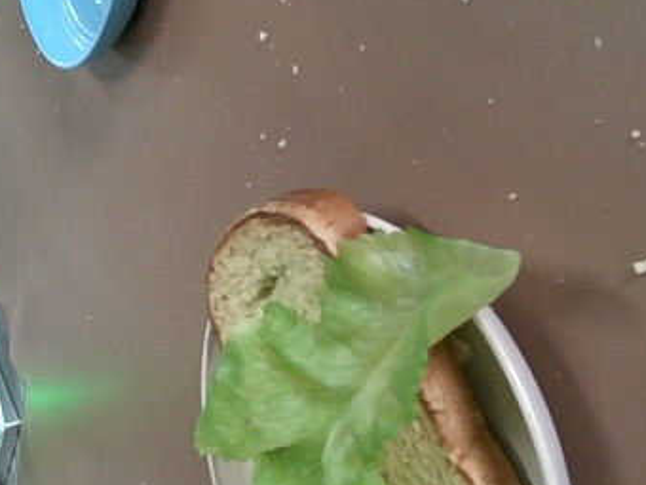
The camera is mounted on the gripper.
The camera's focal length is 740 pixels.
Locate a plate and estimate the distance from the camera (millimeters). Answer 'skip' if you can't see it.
(534, 411), 194 mm
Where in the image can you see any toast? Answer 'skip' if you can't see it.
(453, 446)
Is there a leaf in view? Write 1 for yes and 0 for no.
1
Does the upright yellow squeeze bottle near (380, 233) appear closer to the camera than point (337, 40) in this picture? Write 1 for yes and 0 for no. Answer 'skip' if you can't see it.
skip
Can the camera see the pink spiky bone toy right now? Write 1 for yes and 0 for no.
0
